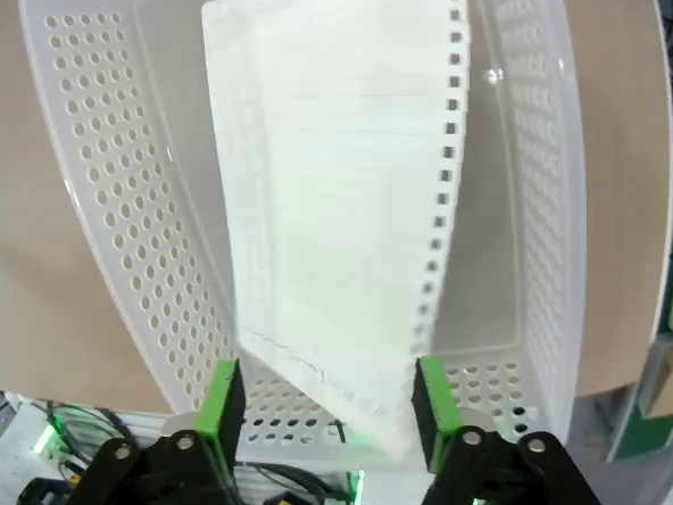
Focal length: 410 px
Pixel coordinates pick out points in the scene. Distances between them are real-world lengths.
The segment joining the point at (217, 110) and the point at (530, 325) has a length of 8.4 inches.
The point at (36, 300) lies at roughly 12.6 inches from the camera.
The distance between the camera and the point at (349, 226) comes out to 8.8 inches.
